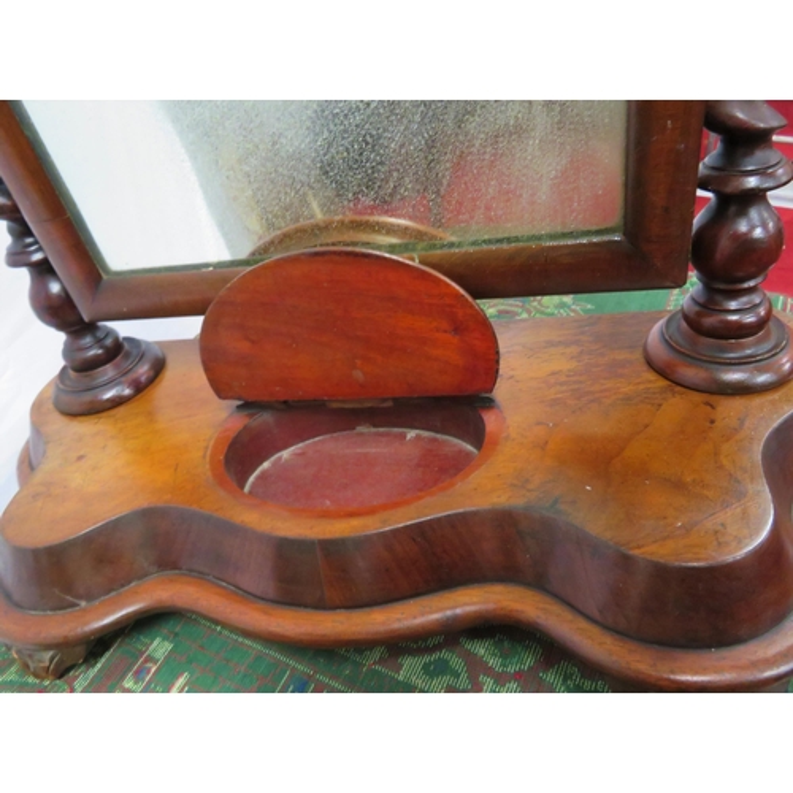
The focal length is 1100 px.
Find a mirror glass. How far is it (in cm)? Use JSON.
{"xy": [329, 173], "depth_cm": 65.4}
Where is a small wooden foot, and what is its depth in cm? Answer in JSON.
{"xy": [49, 658], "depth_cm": 69.2}
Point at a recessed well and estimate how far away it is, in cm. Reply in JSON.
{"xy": [354, 454], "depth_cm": 72.4}
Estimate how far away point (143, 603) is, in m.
0.677
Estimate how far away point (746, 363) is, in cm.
65.5
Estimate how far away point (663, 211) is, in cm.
61.2
